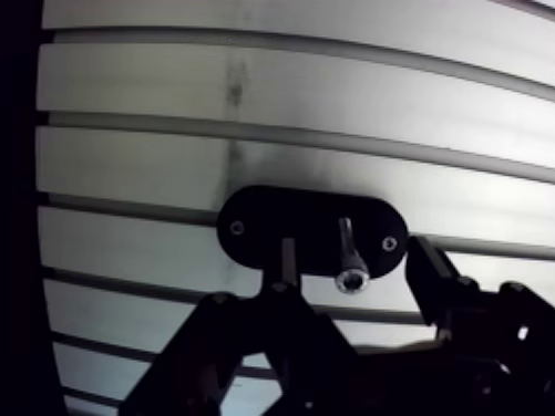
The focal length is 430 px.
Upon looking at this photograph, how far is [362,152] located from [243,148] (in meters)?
0.064

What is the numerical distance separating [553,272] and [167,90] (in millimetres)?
266

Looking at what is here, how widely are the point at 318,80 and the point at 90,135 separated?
0.433 ft

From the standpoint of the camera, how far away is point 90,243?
9.53 inches

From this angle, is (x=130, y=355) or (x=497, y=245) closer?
(x=497, y=245)

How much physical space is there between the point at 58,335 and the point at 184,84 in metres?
0.195

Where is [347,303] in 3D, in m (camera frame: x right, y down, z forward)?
(0.041, 0.057, 0.246)

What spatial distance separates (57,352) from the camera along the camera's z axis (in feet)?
0.864

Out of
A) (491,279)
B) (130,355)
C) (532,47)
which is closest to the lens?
(532,47)

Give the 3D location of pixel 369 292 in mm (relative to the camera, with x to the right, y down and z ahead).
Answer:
(54, 50, 244)

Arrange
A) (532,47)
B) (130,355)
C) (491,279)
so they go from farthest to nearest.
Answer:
(130,355)
(491,279)
(532,47)

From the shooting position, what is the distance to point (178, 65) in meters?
0.215

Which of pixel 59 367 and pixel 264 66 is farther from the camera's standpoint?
pixel 59 367

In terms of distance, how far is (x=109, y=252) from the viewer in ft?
0.797

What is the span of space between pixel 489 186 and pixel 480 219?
20 millimetres

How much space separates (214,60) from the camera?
0.702 ft

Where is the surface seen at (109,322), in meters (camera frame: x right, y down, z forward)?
(-0.110, 0.075, 0.255)

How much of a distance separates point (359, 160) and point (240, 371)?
15.3 centimetres

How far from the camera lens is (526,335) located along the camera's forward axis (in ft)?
0.393

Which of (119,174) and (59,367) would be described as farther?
(59,367)

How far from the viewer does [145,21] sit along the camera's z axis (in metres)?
0.209

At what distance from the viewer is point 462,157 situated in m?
0.227

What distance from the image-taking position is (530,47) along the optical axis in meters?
0.204
